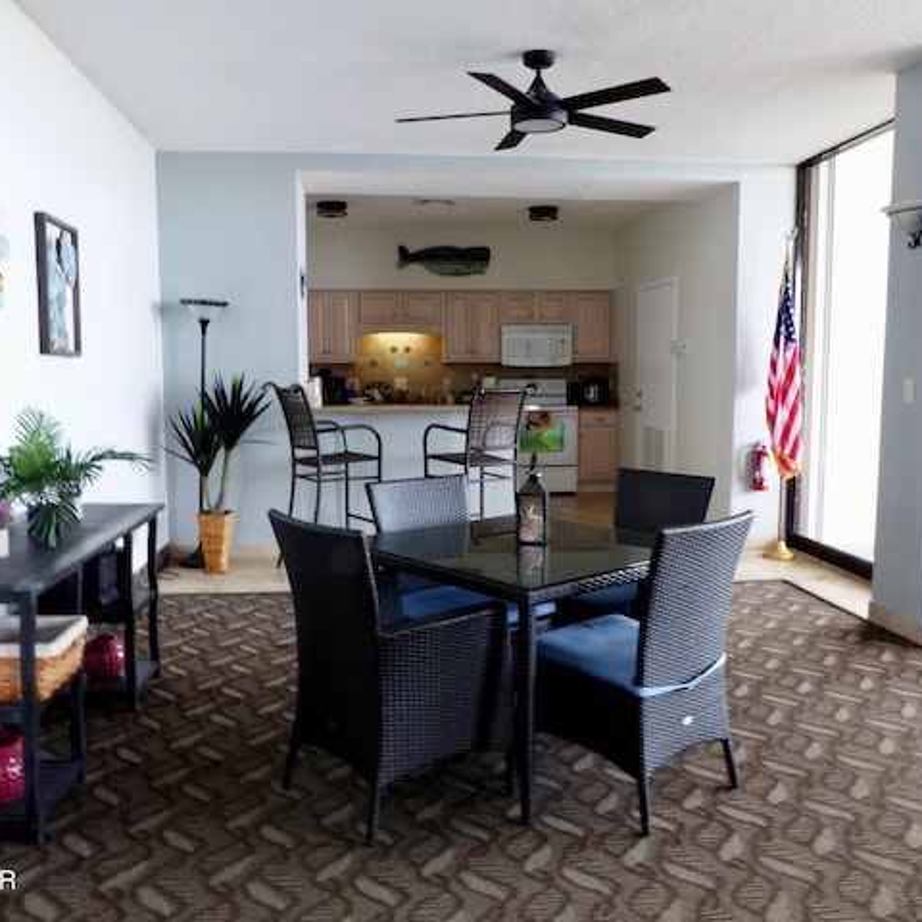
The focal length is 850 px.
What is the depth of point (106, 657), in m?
3.139
